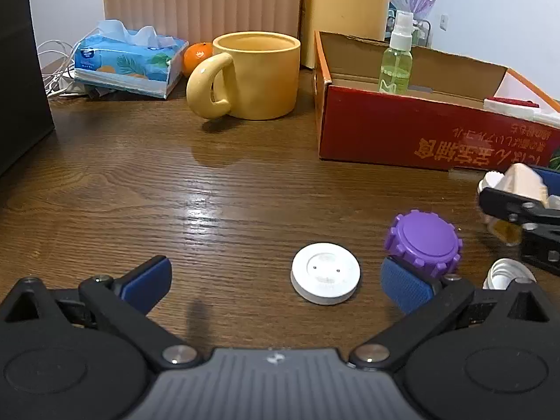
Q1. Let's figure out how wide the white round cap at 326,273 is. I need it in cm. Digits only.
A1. 3.9

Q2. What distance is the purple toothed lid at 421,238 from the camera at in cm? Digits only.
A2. 19.3

